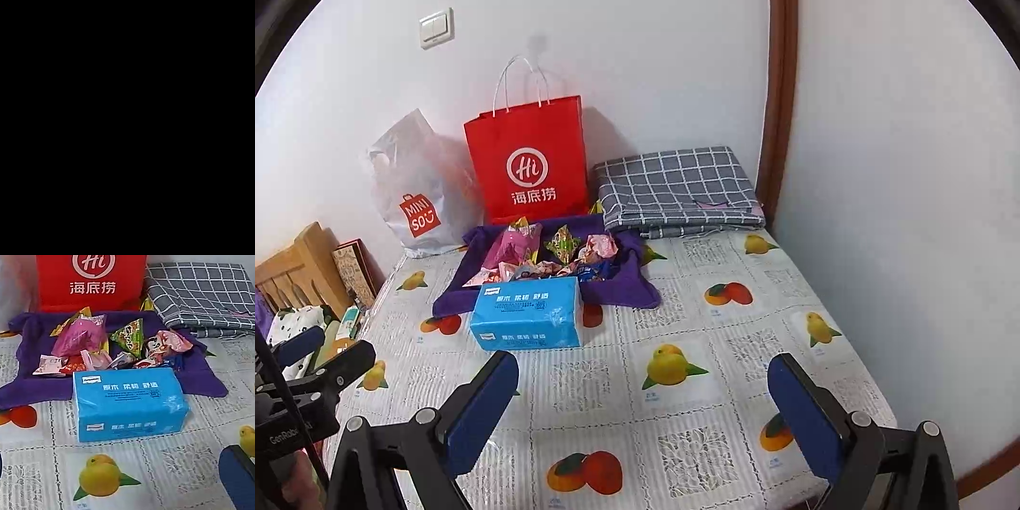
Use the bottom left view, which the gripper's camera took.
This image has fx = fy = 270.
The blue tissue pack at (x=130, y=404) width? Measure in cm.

The physical width of the blue tissue pack at (x=130, y=404) comes out to 10.2 cm.

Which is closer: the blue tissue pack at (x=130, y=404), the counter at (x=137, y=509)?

Measured from the camera, the closer of the blue tissue pack at (x=130, y=404) and the counter at (x=137, y=509) is the counter.

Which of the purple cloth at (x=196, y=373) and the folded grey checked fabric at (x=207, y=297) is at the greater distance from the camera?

Between the purple cloth at (x=196, y=373) and the folded grey checked fabric at (x=207, y=297), the more distant from the lens is the folded grey checked fabric.

